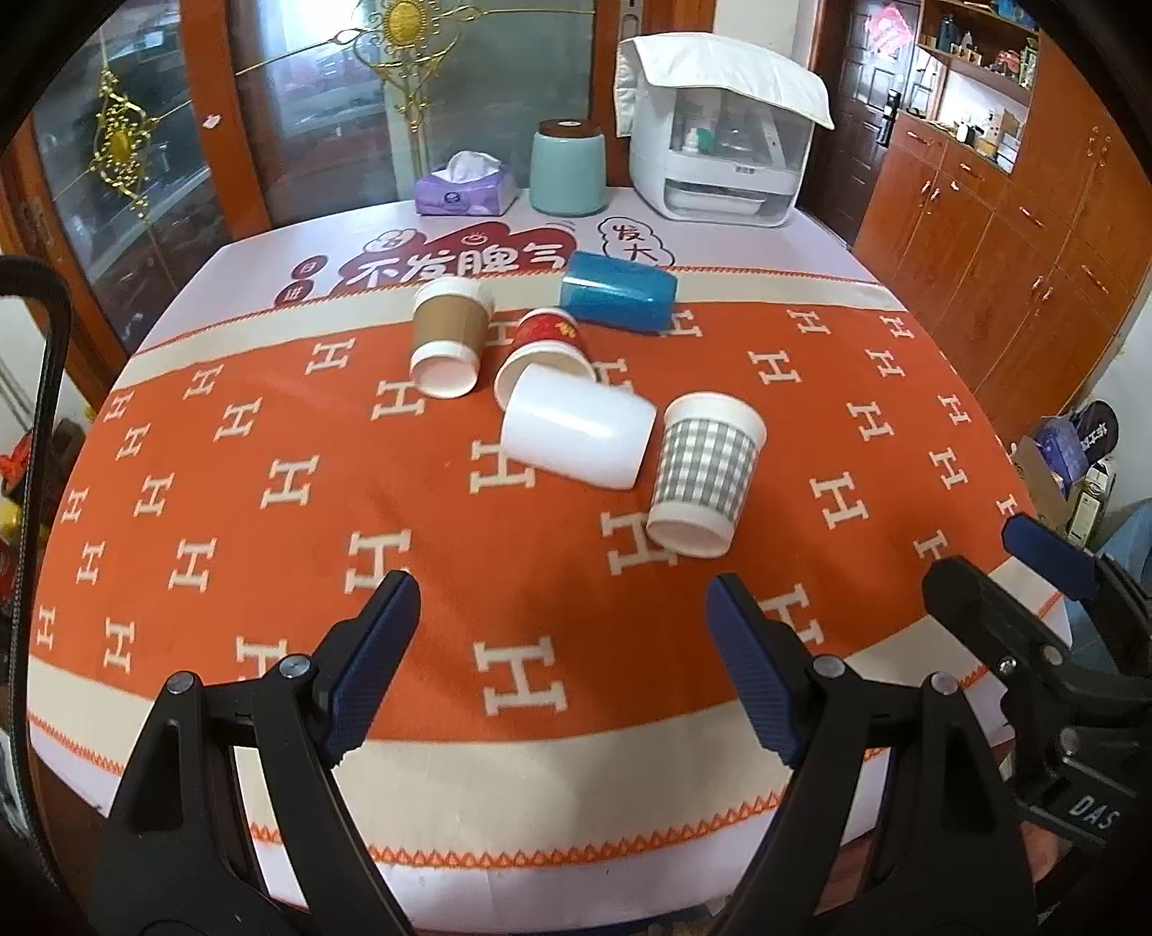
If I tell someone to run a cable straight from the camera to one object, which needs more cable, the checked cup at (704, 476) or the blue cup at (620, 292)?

the blue cup

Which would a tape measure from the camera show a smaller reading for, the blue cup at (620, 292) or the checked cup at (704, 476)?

the checked cup

